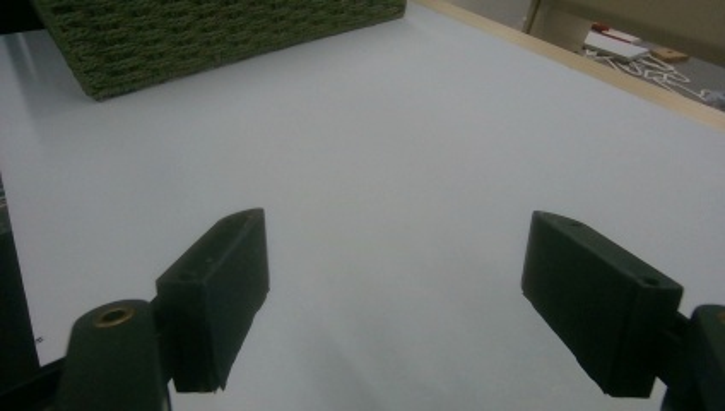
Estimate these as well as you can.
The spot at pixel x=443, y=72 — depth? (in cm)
38.5 cm
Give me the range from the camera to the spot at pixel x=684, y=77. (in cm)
176.1 cm
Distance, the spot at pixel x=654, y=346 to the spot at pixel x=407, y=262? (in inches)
6.1 in
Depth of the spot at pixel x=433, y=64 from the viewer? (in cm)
39.7 cm
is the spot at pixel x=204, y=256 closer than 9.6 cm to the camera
Yep
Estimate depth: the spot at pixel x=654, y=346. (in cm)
7.0 cm
